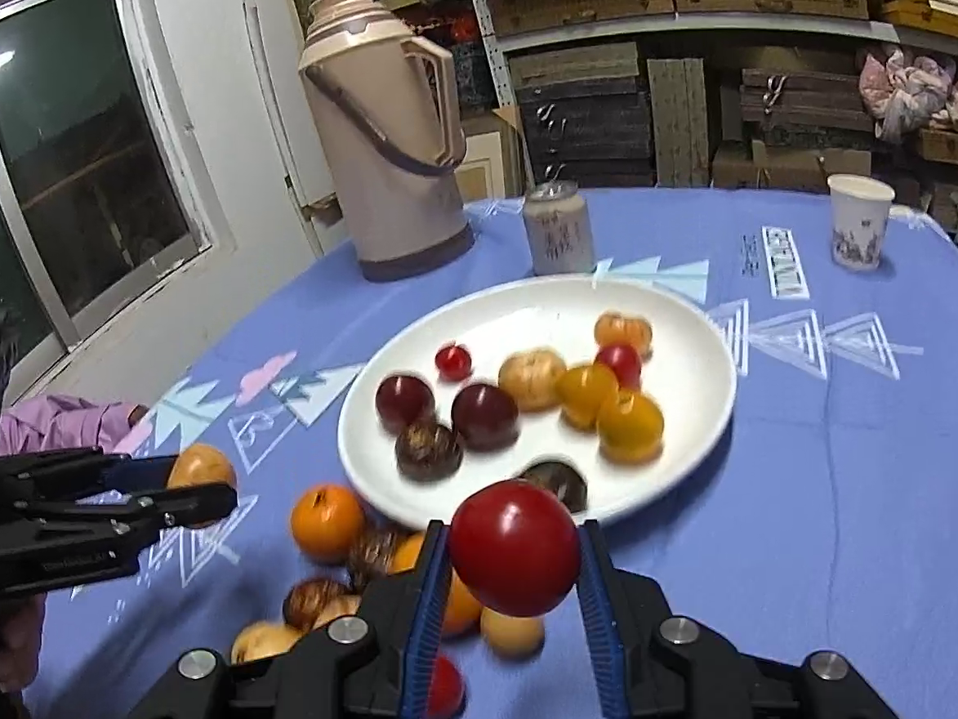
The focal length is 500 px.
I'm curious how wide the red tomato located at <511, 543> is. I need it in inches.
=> 1.1 inches
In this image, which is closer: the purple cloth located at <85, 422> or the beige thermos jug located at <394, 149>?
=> the beige thermos jug
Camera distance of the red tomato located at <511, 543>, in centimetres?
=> 10.3 centimetres
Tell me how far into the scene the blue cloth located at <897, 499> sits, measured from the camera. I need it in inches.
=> 8.4 inches
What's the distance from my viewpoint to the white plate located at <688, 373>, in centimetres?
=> 31.4 centimetres
